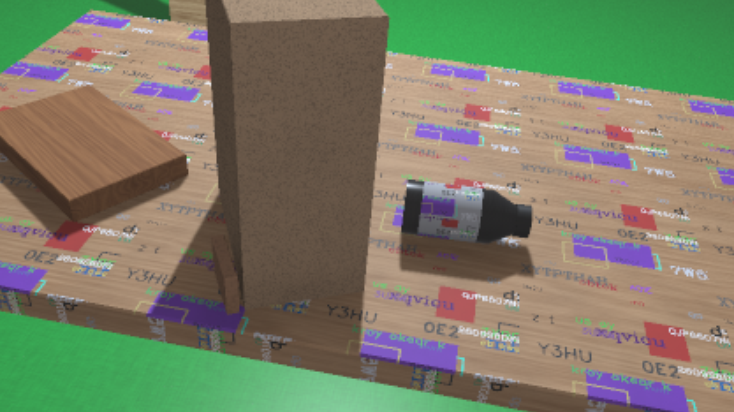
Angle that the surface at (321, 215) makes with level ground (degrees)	90
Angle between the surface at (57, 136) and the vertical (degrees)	90
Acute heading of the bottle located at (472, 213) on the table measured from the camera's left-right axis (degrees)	7
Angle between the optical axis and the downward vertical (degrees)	54
